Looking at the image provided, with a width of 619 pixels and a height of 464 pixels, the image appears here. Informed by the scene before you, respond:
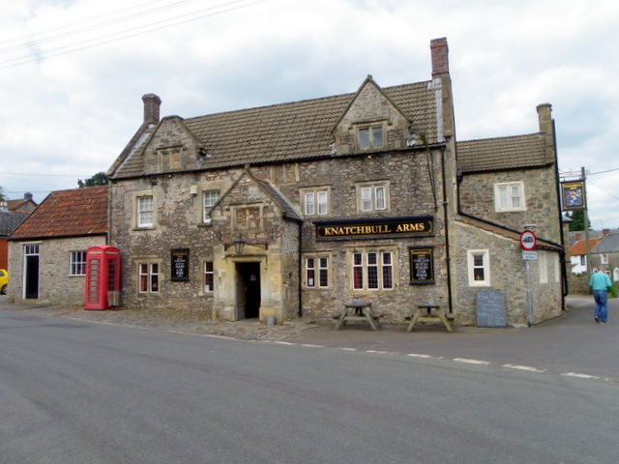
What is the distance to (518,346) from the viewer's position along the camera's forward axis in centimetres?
1283

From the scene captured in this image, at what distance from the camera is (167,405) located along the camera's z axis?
698 cm

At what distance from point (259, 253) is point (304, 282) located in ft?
8.69

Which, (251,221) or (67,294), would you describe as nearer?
(251,221)

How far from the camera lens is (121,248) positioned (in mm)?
24188

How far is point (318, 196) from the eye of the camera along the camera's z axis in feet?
68.3

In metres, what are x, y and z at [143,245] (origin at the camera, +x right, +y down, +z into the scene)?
(-8.16, 0.64, 23.67)

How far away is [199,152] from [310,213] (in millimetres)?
6608

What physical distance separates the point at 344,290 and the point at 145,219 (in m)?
10.9

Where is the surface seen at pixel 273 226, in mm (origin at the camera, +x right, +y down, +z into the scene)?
(-1428, -209, 18953)

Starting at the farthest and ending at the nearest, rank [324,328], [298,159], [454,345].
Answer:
[298,159] → [324,328] → [454,345]

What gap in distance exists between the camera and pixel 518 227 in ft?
80.3

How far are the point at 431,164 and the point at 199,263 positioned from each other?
11240 mm

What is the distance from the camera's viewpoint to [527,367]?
10.1 meters

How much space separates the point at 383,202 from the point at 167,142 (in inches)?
443

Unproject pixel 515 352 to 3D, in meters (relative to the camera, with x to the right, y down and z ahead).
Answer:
(5.09, 2.98, 11.93)

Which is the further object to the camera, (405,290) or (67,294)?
(67,294)

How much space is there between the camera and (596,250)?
73000 millimetres

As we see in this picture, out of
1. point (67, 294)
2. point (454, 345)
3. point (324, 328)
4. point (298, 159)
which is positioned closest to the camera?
point (454, 345)

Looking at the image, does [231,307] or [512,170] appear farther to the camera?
[512,170]

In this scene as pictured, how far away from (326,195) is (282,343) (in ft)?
27.4

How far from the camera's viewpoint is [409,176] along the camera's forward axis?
766 inches

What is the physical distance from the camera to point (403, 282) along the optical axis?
19.2 m
